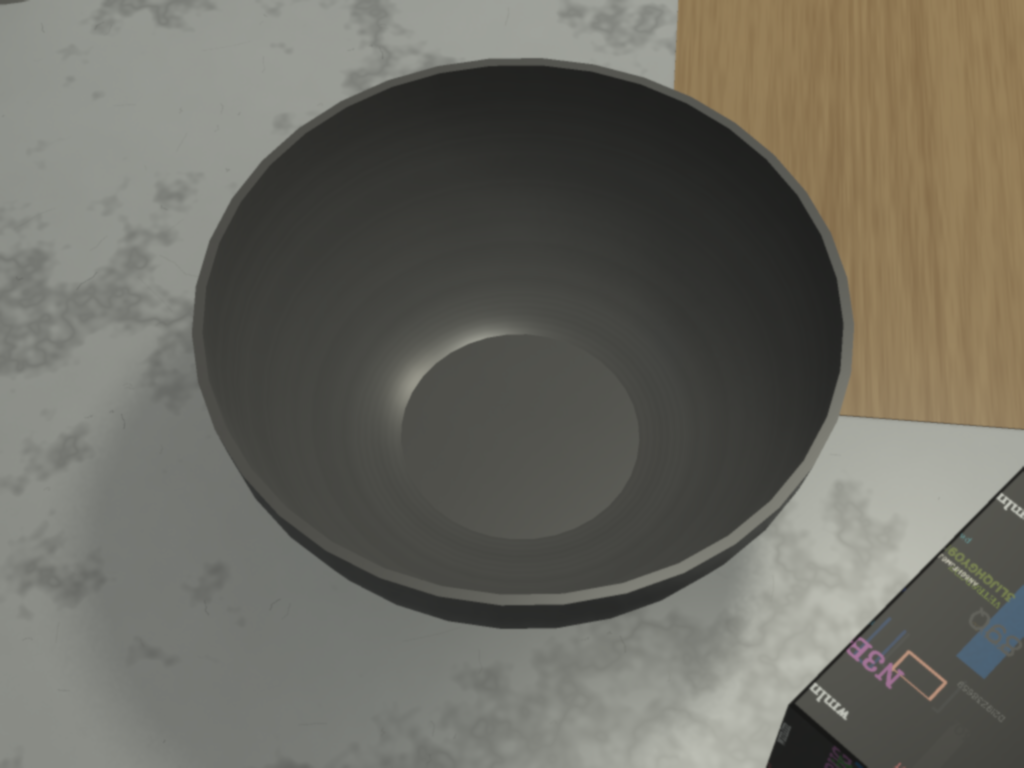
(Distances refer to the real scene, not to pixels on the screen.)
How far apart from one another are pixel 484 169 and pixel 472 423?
0.083 m

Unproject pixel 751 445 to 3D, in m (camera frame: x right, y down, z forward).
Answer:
(0.072, 0.019, 0.554)

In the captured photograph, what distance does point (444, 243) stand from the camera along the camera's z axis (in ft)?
1.967

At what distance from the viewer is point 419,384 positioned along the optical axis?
59.0 cm

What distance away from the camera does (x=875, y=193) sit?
25.14 inches

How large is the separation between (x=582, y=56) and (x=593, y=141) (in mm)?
96

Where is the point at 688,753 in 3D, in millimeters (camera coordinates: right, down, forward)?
(51, 107, 530)

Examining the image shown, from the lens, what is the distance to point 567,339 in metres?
0.600

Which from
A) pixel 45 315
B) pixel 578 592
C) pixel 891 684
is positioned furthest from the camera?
pixel 45 315

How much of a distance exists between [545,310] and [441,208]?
0.048 metres

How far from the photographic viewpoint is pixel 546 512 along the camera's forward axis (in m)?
0.566

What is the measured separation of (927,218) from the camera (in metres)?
0.633

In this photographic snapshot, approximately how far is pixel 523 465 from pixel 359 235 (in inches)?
3.57

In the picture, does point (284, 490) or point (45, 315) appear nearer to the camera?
point (284, 490)

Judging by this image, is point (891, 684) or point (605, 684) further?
point (605, 684)

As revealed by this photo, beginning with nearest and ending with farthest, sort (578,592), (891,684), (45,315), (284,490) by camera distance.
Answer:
(891,684) < (578,592) < (284,490) < (45,315)

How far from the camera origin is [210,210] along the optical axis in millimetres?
633

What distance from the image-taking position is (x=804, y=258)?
54.8cm

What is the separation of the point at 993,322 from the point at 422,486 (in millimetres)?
199

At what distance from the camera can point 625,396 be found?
589 millimetres

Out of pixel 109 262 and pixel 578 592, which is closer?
pixel 578 592

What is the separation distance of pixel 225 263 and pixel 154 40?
171mm

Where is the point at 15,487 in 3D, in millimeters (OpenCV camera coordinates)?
(-155, 32, 574)
